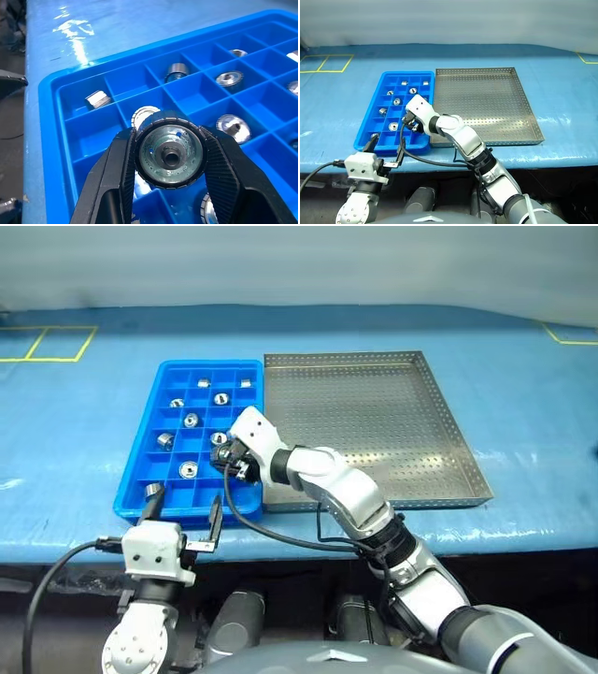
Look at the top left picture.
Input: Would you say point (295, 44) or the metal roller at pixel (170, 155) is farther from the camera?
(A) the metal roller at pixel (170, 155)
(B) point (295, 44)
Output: (B) point (295, 44)
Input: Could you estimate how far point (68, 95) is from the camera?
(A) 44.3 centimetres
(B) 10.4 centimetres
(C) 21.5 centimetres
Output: (C) 21.5 centimetres
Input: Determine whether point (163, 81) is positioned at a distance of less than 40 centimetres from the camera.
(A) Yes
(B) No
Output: (A) Yes
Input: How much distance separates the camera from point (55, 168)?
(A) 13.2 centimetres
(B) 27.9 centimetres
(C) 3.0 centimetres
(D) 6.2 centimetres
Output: (A) 13.2 centimetres
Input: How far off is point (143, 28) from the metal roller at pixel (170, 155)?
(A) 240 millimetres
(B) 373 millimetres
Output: (B) 373 millimetres
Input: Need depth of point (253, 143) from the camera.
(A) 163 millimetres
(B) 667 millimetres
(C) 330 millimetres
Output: (A) 163 millimetres
